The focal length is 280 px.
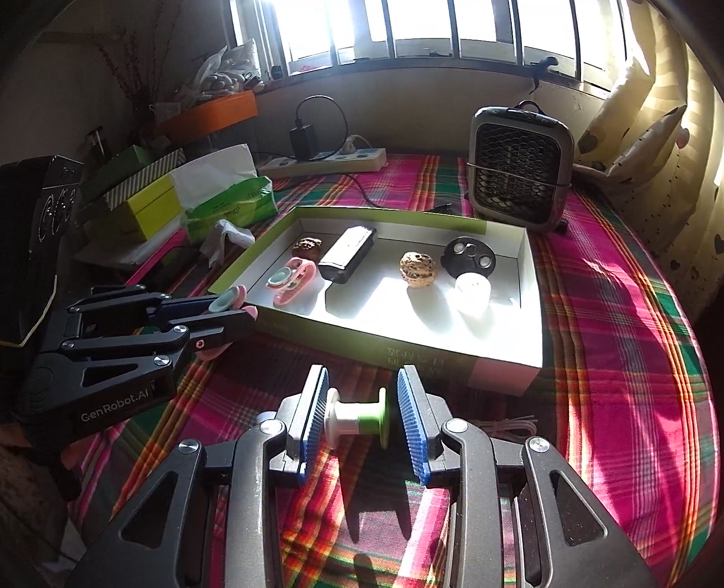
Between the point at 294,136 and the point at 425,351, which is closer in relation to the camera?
the point at 425,351

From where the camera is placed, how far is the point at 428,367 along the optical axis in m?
0.154

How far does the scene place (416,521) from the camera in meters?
0.107

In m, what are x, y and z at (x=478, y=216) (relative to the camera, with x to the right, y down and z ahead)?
(0.140, -0.102, 0.295)

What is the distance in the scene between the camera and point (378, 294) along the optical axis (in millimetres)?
223

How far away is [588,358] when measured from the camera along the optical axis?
150 mm

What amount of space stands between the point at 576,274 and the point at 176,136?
798 millimetres

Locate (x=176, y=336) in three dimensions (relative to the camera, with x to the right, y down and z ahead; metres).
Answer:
(-0.085, 0.015, 0.108)

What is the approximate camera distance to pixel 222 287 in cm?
21.5

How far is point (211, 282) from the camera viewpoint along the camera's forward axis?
0.276m

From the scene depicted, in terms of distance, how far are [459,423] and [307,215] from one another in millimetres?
268

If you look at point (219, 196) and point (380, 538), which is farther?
point (219, 196)

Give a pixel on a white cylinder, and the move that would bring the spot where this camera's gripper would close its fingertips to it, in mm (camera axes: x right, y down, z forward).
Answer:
(472, 289), offset (80, -47, 59)

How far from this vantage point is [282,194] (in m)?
0.427

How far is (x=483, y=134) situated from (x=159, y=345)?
1.041 feet

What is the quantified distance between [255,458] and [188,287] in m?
0.279

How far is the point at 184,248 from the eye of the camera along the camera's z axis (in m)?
0.346
